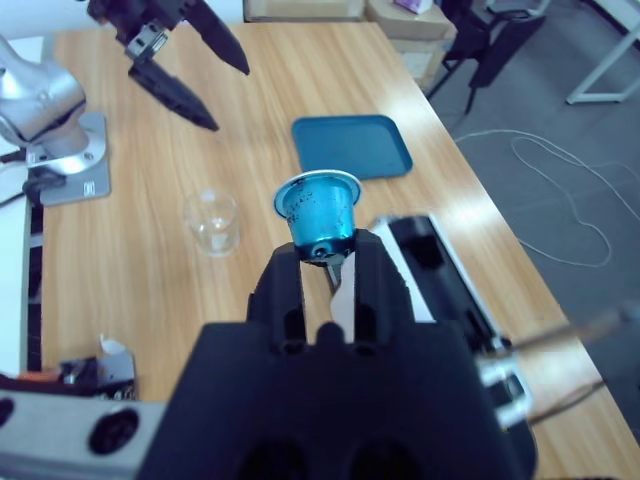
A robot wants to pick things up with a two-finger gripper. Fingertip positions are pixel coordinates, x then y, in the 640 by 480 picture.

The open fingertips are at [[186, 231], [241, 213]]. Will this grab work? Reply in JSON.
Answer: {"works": true}

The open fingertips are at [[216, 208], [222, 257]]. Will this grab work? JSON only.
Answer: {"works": false, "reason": "slips"}

